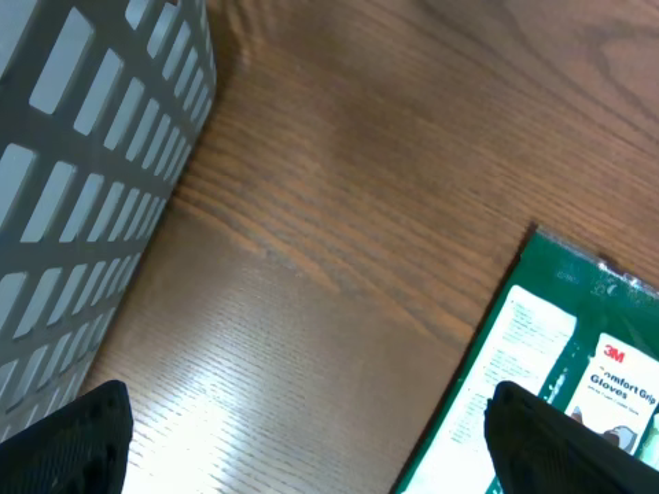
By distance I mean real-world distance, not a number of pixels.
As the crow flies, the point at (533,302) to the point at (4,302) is 31.3cm.
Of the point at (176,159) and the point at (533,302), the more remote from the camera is the point at (533,302).
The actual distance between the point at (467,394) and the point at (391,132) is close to 19.5cm.
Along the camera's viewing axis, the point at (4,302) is 12.8cm out.
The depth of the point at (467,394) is 31.8cm.
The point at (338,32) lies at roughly 32.6cm from the camera.
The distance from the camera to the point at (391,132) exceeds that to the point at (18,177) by 21.8cm.
